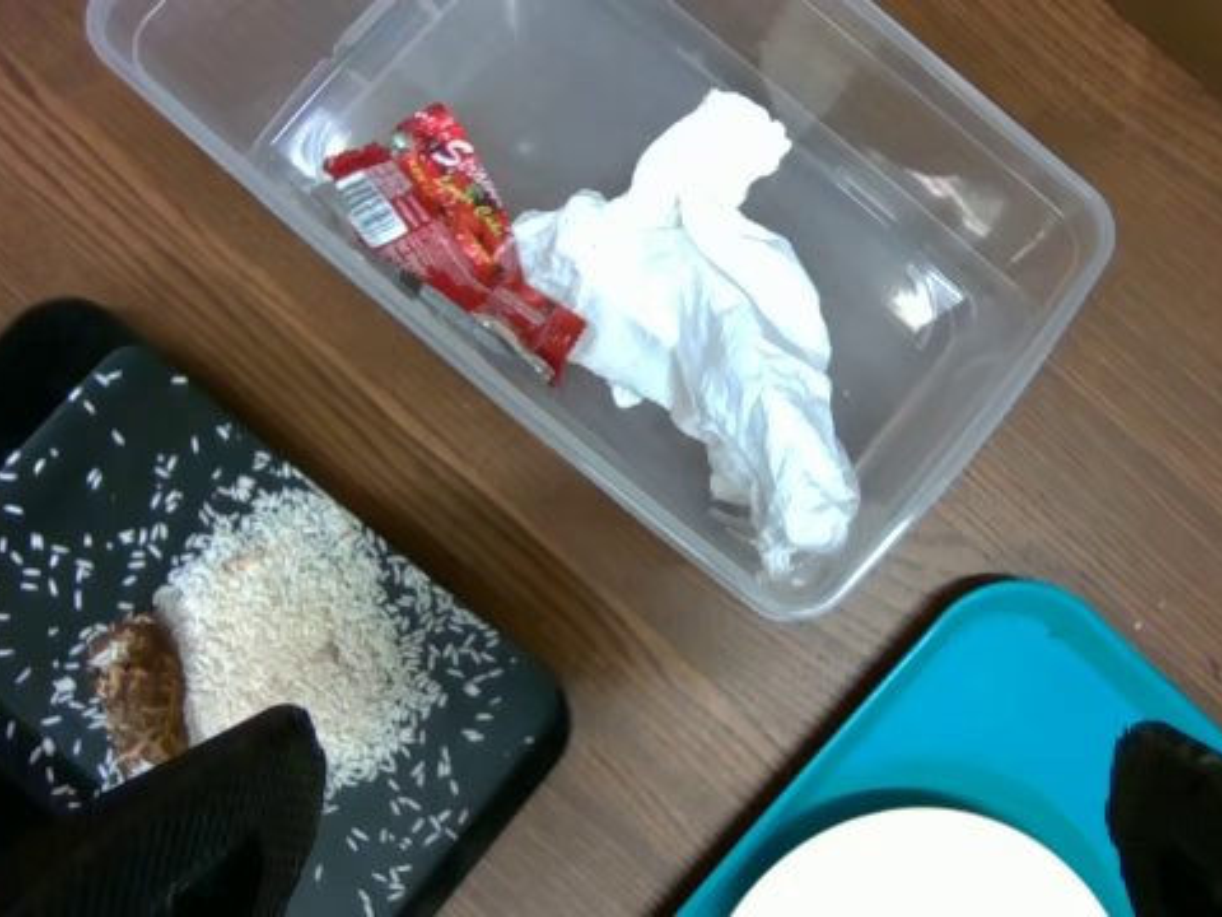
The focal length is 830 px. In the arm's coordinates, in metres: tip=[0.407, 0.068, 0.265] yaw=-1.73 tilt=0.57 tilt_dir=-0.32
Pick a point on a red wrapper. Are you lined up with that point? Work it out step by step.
Red wrapper: pixel (421, 202)
Going straight down, the gripper lands at: (655, 605)
Offset right in the image ≈ -0.103 m
Offset up in the image ≈ 0.169 m
Image right, in the arm's axes = (cos(yaw), sin(yaw)) = (cos(-1.73), sin(-1.73)) = (-0.159, -0.987)
Image up, in the arm's axes = (-sin(yaw), cos(yaw)) = (0.987, -0.159)
Move = offset right · image right + offset up · image up = -0.103 · (-0.159, -0.987) + 0.169 · (0.987, -0.159) = (0.183, 0.075) m
Target = tip + move = (0.407, 0.068) + (0.183, 0.075) = (0.590, 0.143) m
Distance to move = √(0.183² + 0.075²) = 0.198 m
Lined up (within 0.02 m)? 0.198 ≥ 0.02, so no
